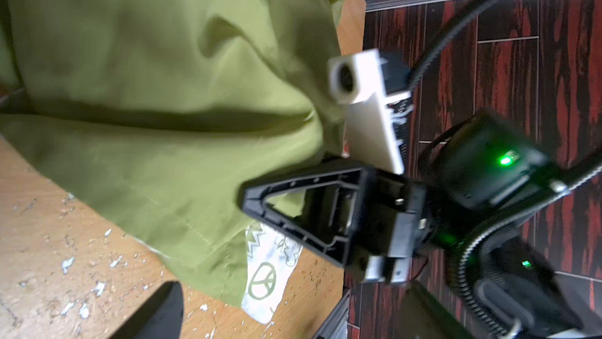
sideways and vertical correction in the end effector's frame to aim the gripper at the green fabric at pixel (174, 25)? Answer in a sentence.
The gripper should go 52mm to the left and 75mm up.

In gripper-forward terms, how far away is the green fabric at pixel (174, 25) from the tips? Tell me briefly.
The green fabric at pixel (174, 25): 79mm.

